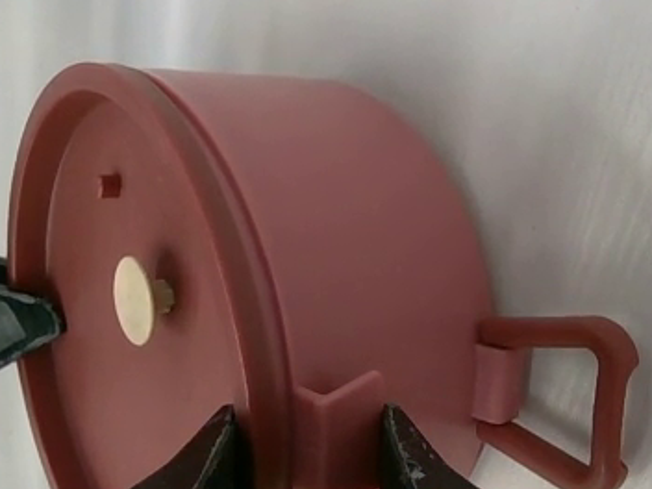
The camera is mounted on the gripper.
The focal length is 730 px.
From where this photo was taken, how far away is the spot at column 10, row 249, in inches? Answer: 9.0 in
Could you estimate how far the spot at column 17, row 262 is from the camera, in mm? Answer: 230 mm
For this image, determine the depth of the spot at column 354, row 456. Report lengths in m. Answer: 0.129 m
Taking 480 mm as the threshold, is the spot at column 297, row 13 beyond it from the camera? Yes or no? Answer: no
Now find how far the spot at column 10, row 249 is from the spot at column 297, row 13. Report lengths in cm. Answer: 11.6 cm
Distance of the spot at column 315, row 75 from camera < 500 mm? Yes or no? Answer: yes
